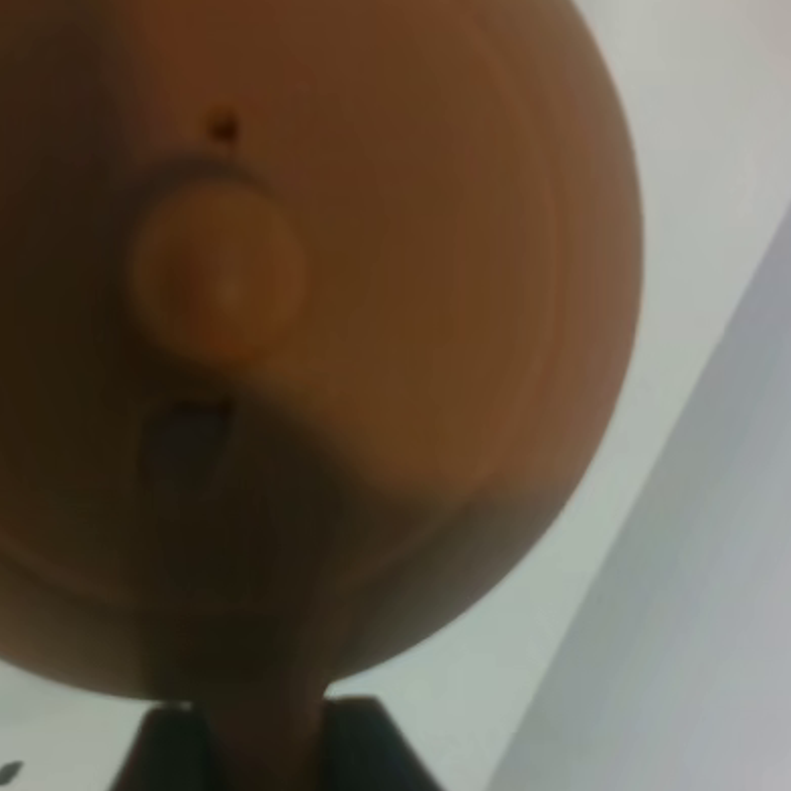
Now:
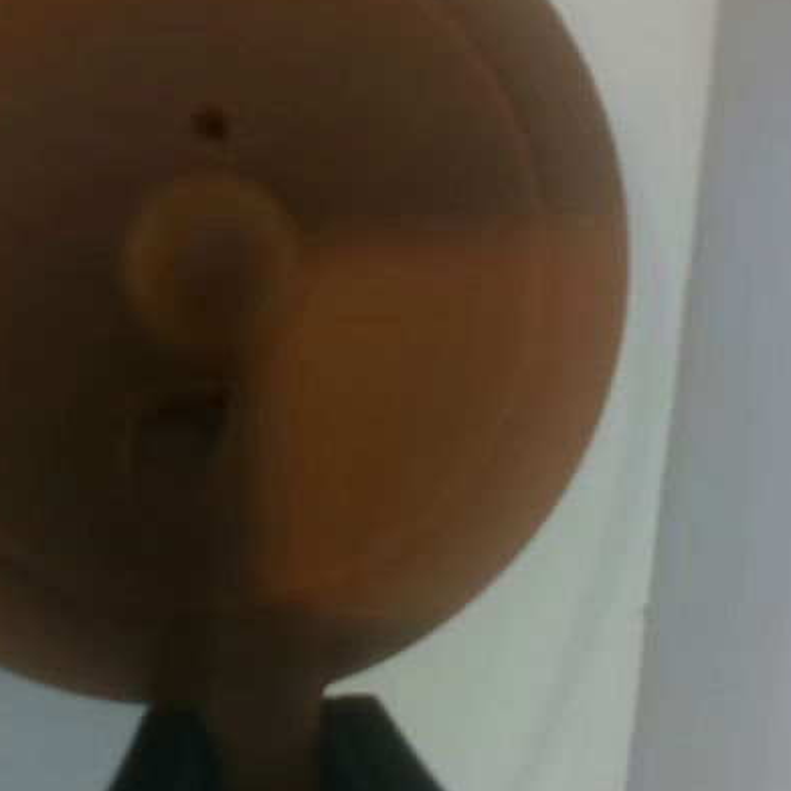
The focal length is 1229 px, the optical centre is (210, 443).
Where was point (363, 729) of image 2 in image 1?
on the gripper
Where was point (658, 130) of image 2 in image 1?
out of view
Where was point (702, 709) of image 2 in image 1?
out of view
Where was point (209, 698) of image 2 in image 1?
on the gripper
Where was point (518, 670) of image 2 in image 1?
out of view
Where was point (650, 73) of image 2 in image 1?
out of view
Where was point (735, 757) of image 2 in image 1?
out of view
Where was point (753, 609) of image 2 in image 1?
out of view
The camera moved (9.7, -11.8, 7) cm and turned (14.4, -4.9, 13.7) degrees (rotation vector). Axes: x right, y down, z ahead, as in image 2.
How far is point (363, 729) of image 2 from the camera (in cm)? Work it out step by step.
In image 1: it moves with the camera, so can't triangulate
Depth by eye: about 10.7 cm
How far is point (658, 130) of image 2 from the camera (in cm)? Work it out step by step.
In image 1: out of view, so can't triangulate
Depth by eye: about 25.8 cm
